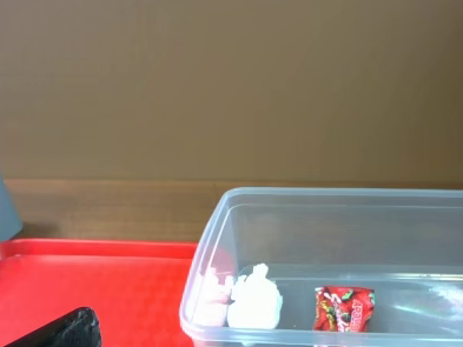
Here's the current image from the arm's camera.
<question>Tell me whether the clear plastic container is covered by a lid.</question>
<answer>No, it's open</answer>
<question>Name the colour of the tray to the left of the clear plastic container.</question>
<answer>Bright red</answer>
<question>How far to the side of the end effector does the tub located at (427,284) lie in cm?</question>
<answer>Just about 14.7 cm to the right.</answer>
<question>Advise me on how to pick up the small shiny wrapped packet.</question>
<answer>Reach in from above and pinch it gently so the wrapper and its contents aren't crushed.</answer>
